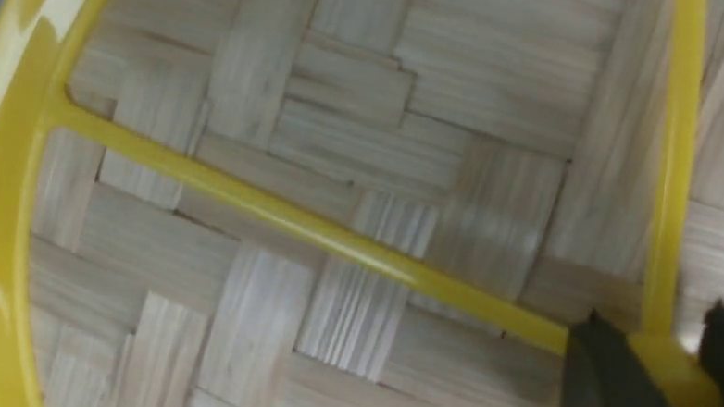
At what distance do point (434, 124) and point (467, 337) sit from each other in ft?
0.118

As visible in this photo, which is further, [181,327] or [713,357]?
[181,327]

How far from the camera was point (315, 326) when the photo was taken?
0.144m

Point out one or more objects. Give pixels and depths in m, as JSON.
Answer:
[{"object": "lid", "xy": [325, 140], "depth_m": 0.143}]

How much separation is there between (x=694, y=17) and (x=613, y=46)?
14 millimetres

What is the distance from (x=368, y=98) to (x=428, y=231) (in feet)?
0.081

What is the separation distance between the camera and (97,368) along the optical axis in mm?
152

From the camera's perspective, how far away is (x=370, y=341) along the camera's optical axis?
143 mm

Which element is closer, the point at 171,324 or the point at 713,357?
the point at 713,357

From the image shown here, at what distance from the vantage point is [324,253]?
0.472 feet

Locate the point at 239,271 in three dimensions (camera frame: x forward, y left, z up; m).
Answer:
(0.147, 0.022, -0.012)

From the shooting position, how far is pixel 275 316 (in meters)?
0.146

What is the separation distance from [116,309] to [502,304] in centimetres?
6.9

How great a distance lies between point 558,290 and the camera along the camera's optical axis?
0.454 feet

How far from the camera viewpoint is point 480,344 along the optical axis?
14.1 cm

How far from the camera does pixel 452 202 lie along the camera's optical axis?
14.1cm

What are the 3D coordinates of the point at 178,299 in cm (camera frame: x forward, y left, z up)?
(14.9, 3.3, -1.7)
